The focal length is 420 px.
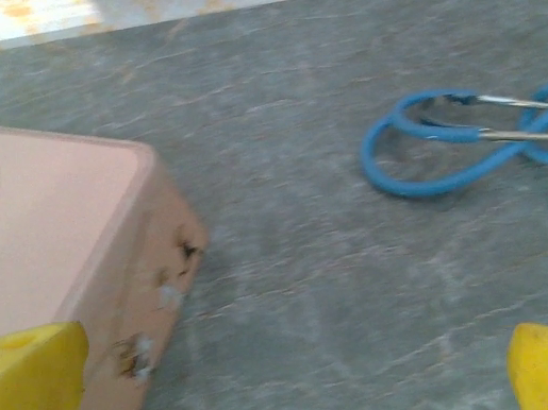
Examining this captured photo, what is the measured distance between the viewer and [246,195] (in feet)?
0.945

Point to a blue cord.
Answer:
[455,134]

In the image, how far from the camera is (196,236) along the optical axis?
0.851 feet

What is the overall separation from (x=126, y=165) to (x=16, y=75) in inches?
12.49

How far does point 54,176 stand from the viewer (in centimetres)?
21.1

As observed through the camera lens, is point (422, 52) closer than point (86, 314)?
No

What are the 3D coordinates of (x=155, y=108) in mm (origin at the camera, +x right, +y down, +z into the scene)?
(-101, -83, 358)

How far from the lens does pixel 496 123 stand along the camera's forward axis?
27.4 centimetres

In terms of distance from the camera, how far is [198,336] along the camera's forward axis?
24.1 cm

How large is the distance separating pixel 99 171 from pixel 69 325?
130 millimetres

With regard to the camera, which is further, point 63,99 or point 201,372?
point 63,99

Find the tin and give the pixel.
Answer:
[49,243]

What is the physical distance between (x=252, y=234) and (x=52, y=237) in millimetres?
117

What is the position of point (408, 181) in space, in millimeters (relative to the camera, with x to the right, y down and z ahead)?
(88, -16, 268)

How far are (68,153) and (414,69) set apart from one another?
0.255 meters

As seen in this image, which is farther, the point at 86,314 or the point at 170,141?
the point at 170,141

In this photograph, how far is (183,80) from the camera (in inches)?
14.67

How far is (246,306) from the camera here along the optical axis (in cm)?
24.5

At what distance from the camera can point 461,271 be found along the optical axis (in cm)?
22.8
